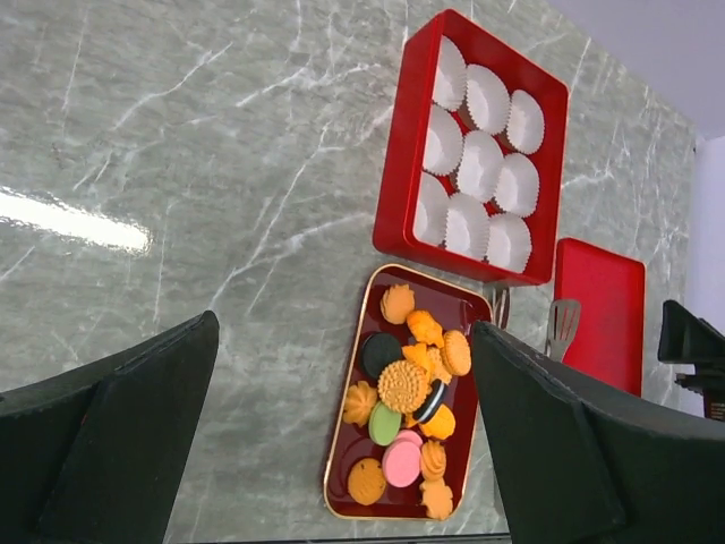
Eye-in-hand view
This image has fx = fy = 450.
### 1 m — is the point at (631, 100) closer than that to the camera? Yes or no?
Yes.

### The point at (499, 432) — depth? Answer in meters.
About 0.119 m.

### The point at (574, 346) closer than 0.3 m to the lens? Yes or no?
No.

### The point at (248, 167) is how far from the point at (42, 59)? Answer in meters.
About 0.164 m.

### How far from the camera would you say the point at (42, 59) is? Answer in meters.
About 0.322 m.

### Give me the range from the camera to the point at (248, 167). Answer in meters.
About 0.393 m.

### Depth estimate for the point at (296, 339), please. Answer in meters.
About 0.405 m.

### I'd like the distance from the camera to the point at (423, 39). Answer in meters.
About 0.452 m.

